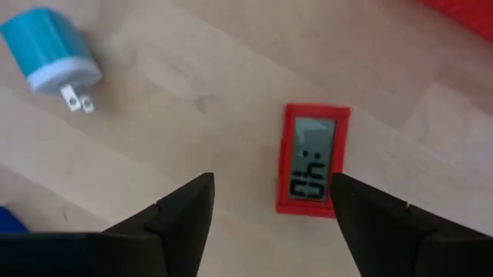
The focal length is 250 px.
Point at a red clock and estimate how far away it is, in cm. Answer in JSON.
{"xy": [312, 160], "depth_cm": 14.4}
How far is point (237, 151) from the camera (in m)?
0.15
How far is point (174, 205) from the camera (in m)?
0.07
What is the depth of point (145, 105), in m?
0.15
